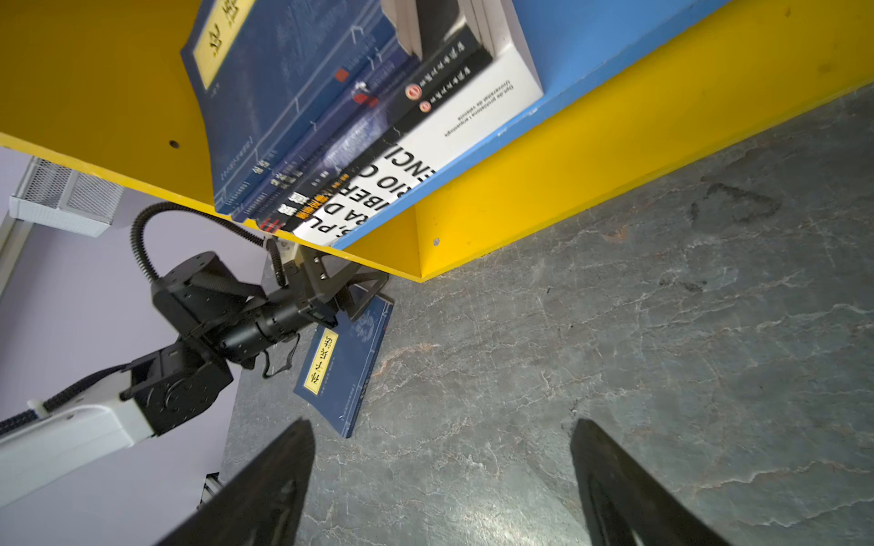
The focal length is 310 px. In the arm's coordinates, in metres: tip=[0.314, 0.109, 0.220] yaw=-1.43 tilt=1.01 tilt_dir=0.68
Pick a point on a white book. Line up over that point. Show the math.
White book: pixel (505, 89)
Going straight down, the gripper lands at: (602, 402)
Gap right in the picture ≈ 0.013 m (as if seen from straight overhead; perspective puts the point's pixel left of the landing spot)
Gap up in the picture ≈ 0.159 m
Picture right, in the arm's axes = (cos(yaw), sin(yaw)) = (cos(-1.43), sin(-1.43)) = (0.140, -0.990)
Picture up, in the arm's axes = (-sin(yaw), cos(yaw)) = (0.990, 0.140)
Move = gap right * picture right + gap up * picture up = 0.013 * (0.140, -0.990) + 0.159 * (0.990, 0.140) = (0.159, 0.009) m
New position = tip + move = (0.314, 0.109) + (0.159, 0.009) = (0.473, 0.118) m
Distance to move = sqrt(0.159^2 + 0.009^2) = 0.159 m
Lined up to begin with (within 0.02 m)? 0.159 >= 0.02, so no
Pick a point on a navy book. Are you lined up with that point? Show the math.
Navy book: pixel (274, 58)
Going straight down, the gripper lands at: (602, 402)
Gap right in the picture ≈ -0.089 m
Gap up in the picture ≈ 0.181 m
Picture right, in the arm's axes = (cos(yaw), sin(yaw)) = (cos(-1.43), sin(-1.43)) = (0.140, -0.990)
Picture up, in the arm's axes = (-sin(yaw), cos(yaw)) = (0.990, 0.140)
Move = gap right * picture right + gap up * picture up = -0.089 * (0.140, -0.990) + 0.181 * (0.990, 0.140) = (0.167, 0.113) m
New position = tip + move = (0.314, 0.109) + (0.167, 0.113) = (0.481, 0.222) m
Distance to move = sqrt(0.167^2 + 0.113^2) = 0.202 m
Lined up (within 0.02 m)? 0.202 >= 0.02, so no
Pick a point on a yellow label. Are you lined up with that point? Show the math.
Yellow label: pixel (226, 31)
Going straight down, the gripper lands at: (602, 402)
Gap right in the picture ≈ -0.135 m
Gap up in the picture ≈ 0.223 m
Picture right, in the arm's axes = (cos(yaw), sin(yaw)) = (cos(-1.43), sin(-1.43)) = (0.140, -0.990)
Picture up, in the arm's axes = (-sin(yaw), cos(yaw)) = (0.990, 0.140)
Move = gap right * picture right + gap up * picture up = -0.135 * (0.140, -0.990) + 0.223 * (0.990, 0.140) = (0.202, 0.165) m
New position = tip + move = (0.314, 0.109) + (0.202, 0.165) = (0.516, 0.274) m
Distance to move = sqrt(0.202^2 + 0.165^2) = 0.261 m
Lined up (within 0.02 m)? 0.261 >= 0.02, so no
